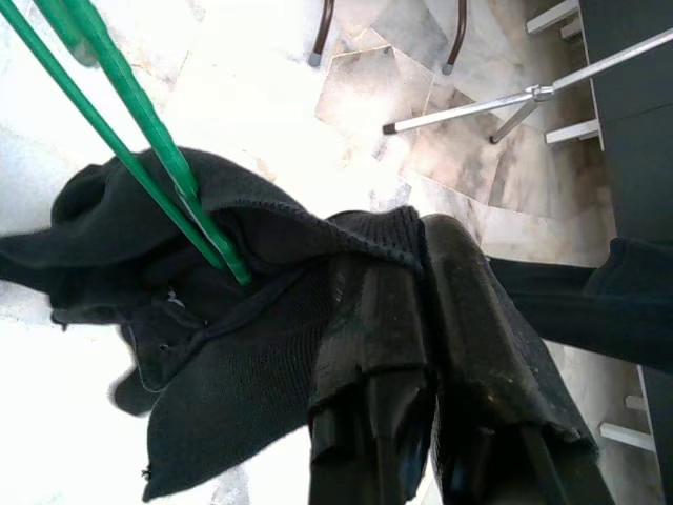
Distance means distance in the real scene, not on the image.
| point [257, 310] / point [34, 431] distance | 76.3 cm |
| point [546, 21] behind point [393, 91] (depth) | 31.0 cm |
| camera proximity point [308, 143] vs point [257, 310] | point [257, 310] |
| deeper of point [360, 294] and point [34, 431] | point [34, 431] |
